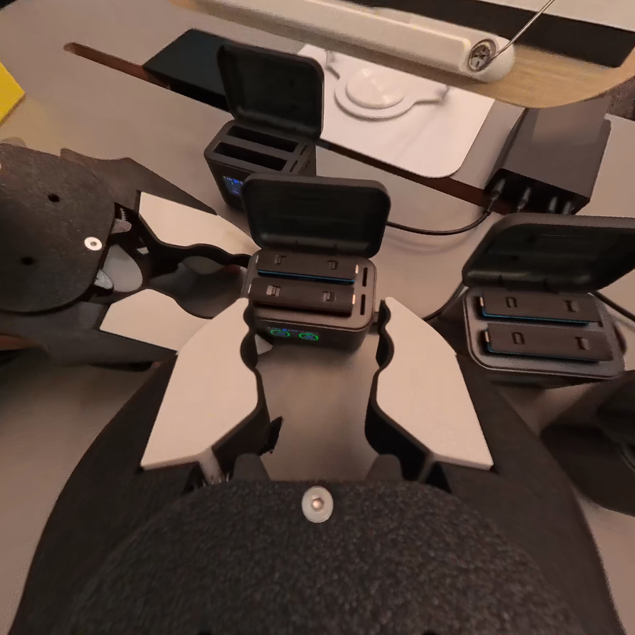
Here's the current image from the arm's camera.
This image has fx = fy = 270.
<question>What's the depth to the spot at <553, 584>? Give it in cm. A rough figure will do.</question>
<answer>It's roughly 4 centimeters from the lens.</answer>
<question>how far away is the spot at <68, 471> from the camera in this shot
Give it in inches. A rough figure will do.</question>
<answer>About 6 inches.</answer>
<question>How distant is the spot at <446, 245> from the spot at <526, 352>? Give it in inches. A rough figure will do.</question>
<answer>About 5 inches, straight-line.</answer>
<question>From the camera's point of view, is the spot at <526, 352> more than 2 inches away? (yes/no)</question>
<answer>yes</answer>
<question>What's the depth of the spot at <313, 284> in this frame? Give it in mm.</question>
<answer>It's 145 millimeters away.</answer>
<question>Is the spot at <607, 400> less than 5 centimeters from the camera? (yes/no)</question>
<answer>no</answer>
